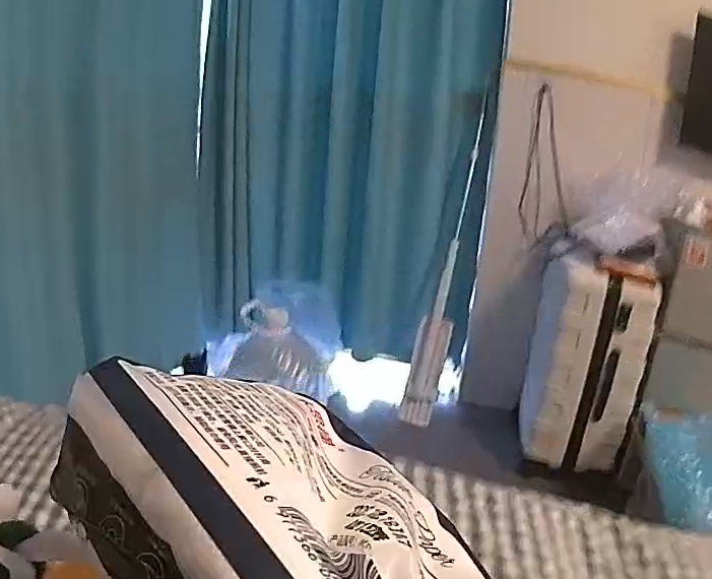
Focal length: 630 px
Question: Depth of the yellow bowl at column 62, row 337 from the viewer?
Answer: The camera can't see the yellow bowl from here.

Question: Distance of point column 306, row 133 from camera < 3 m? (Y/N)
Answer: Y

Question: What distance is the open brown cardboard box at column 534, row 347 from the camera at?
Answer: I can't find the open brown cardboard box in this picture.

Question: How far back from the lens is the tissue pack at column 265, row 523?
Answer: Its depth is about 0.11 m.

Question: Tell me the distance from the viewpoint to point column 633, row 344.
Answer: I'd say 1.53 m.

